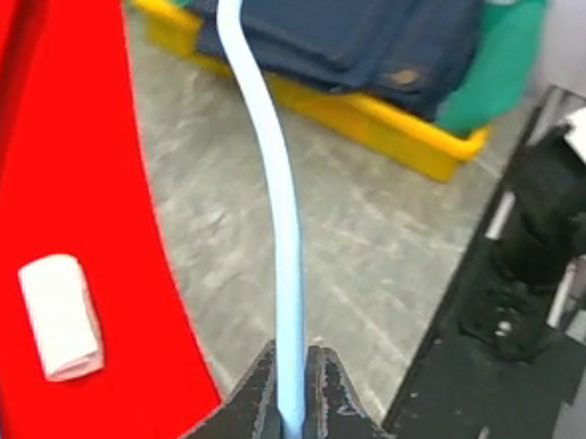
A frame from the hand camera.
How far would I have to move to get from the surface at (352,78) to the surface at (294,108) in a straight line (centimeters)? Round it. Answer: ~8 centimeters
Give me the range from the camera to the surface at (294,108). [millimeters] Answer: ~783 millimeters
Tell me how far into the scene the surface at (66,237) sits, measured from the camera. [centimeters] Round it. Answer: ~20 centimeters
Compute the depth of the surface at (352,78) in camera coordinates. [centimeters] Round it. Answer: ~72 centimeters
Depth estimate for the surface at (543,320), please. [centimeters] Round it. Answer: ~66 centimeters
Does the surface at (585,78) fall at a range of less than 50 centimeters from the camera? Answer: no
